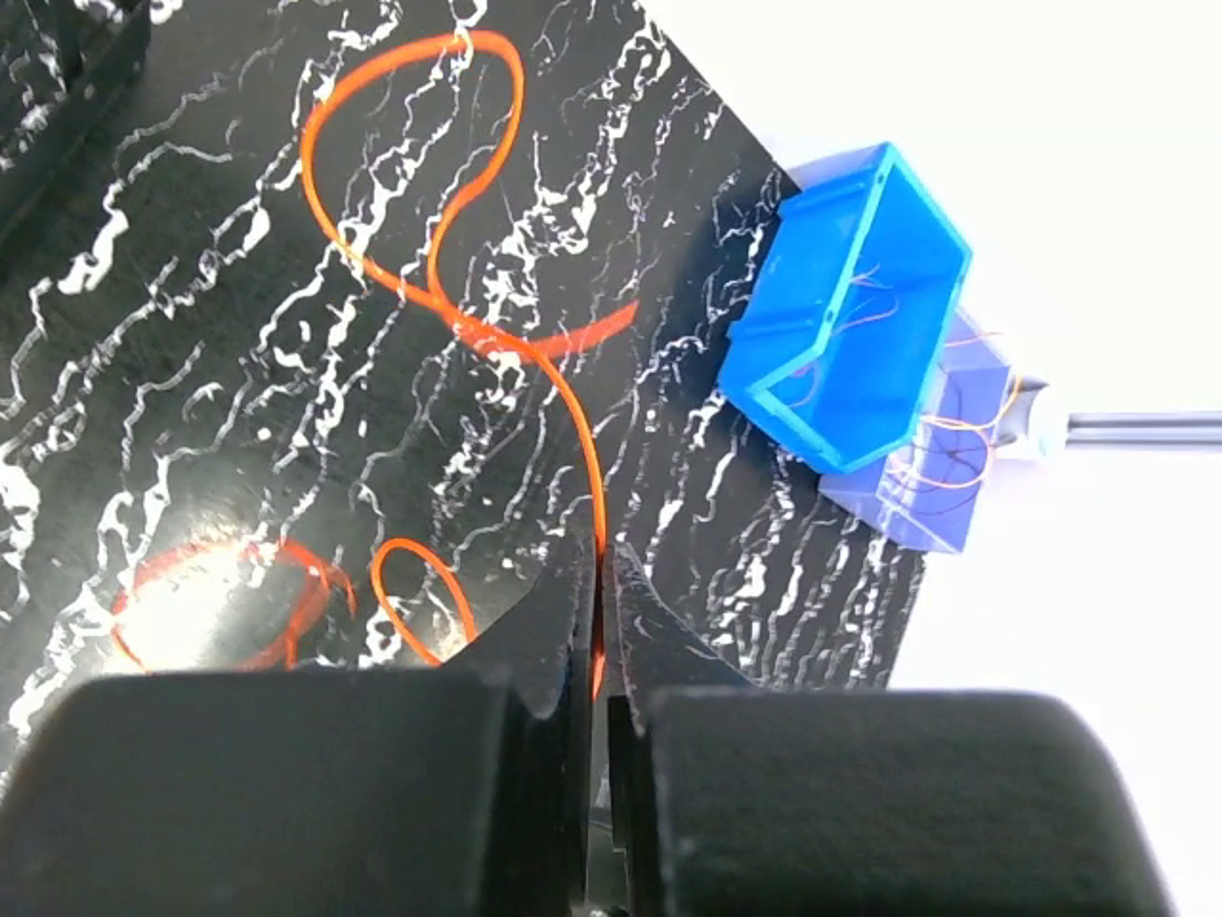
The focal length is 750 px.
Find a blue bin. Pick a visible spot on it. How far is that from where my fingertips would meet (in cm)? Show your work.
Where the fingertips would meet: pixel (604, 562), depth: about 14.9 cm
Blue bin: pixel (833, 383), depth: about 72.9 cm
Ahead = object depth - fingertip depth = 72.9 - 14.9 = 58.0 cm
Right of the fingertips: about 21.7 cm
Down from the fingertips: about -10.0 cm
Straight-line distance = sqrt(ahead^2 + right^2 + down^2) = sqrt(58.0^2 + 21.7^2 + (-10.0)^2) = 62.7 cm
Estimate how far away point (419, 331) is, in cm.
50.0
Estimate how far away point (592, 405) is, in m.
0.583
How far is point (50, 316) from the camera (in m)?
0.383
